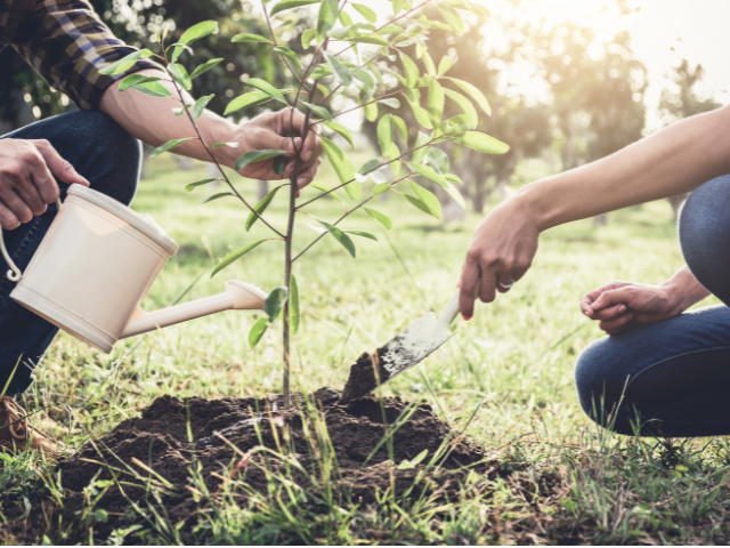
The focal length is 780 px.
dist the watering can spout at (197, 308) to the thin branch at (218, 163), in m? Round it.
That's roughly 0.20 m.
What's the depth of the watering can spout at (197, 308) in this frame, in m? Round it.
Maybe 1.02 m.
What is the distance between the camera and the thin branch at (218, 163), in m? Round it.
Its depth is about 1.04 m.
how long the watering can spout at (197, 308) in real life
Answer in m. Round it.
Approximately 0.19 m.
